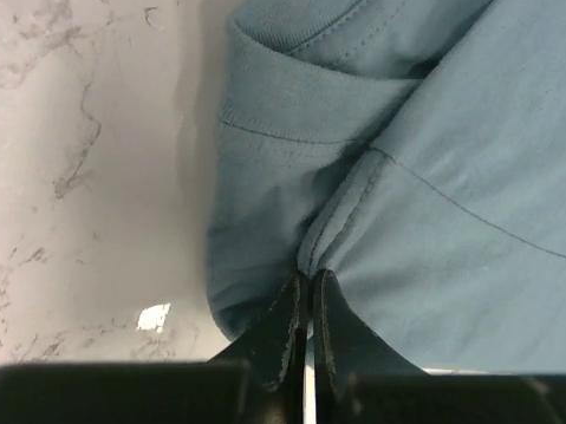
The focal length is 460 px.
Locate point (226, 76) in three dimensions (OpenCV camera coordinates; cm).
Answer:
(-1.5, -3.6, 12.5)

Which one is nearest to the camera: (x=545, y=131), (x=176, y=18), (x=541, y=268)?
(x=176, y=18)

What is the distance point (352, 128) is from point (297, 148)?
0.019 meters

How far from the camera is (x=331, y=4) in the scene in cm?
12.8

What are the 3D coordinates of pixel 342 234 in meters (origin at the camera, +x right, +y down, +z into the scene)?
(0.019, 0.007, 0.150)

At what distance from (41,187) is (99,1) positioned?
46 mm

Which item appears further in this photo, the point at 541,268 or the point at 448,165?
the point at 541,268

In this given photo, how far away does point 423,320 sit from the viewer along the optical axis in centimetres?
18.3

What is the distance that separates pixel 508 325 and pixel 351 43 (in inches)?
6.10

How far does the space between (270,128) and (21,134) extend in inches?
2.40

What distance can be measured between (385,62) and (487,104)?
4.6 cm

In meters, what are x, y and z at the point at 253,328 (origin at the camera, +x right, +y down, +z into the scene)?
(-0.006, 0.024, 0.097)

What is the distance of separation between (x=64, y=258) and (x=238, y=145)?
55 mm

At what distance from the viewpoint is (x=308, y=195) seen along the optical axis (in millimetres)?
145

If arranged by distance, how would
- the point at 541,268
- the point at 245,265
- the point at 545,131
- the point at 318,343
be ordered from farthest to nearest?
the point at 541,268 > the point at 545,131 > the point at 245,265 > the point at 318,343

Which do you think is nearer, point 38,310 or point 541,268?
point 38,310

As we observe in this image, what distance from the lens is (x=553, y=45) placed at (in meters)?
0.165

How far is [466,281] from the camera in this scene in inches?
7.37

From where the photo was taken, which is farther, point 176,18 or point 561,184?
point 561,184

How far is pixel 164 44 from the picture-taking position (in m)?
0.117

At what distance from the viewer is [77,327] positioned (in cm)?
13.3

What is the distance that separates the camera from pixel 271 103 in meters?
0.130

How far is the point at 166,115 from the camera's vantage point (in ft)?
0.402
